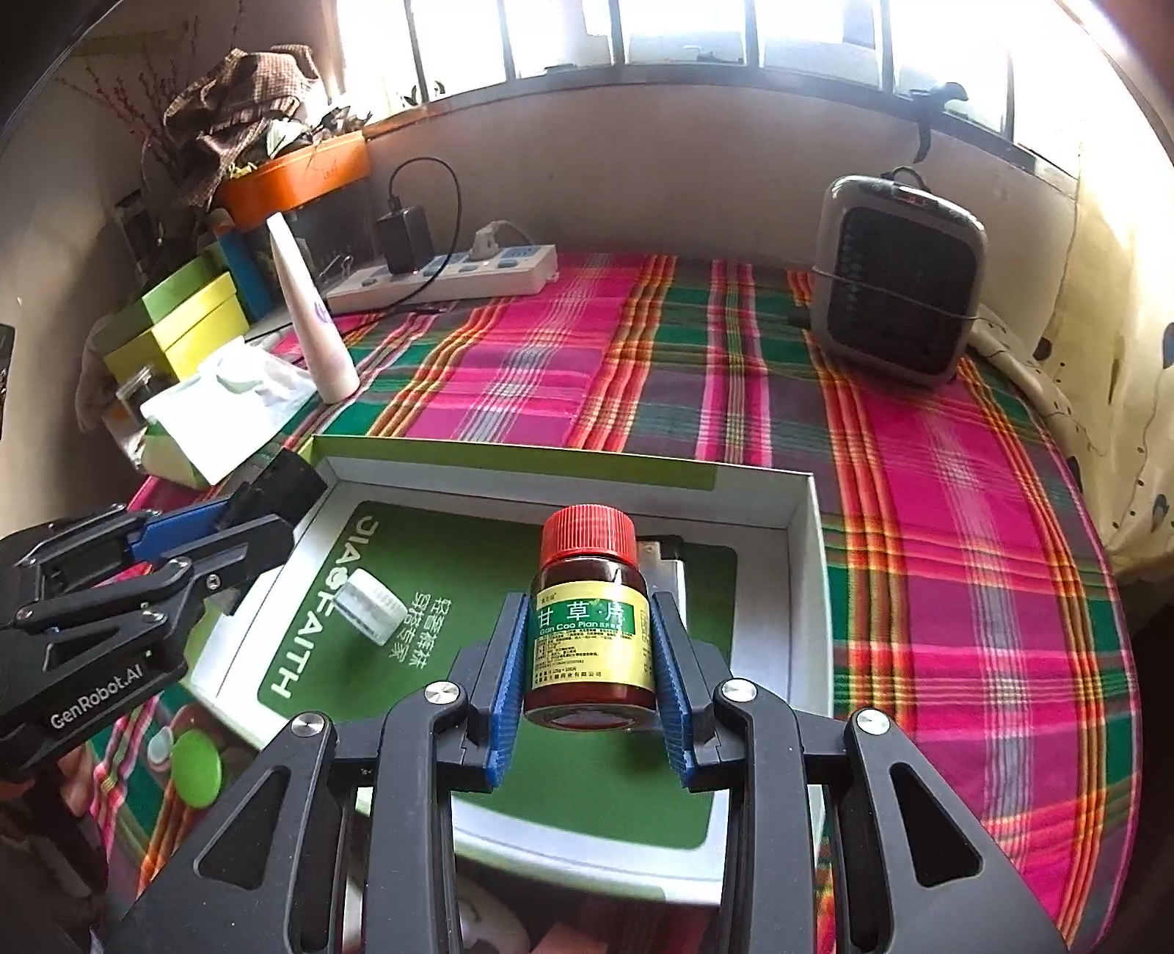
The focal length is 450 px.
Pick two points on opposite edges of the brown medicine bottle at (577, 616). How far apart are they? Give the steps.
Physical size: about 2.8 cm
Edges: (531, 613), (648, 621)
Size in pixels = sqrt((648 - 531)^2 + (621 - 613)^2) = 117 px
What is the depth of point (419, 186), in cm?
48.8
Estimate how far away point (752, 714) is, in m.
0.070
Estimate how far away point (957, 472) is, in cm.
19.5
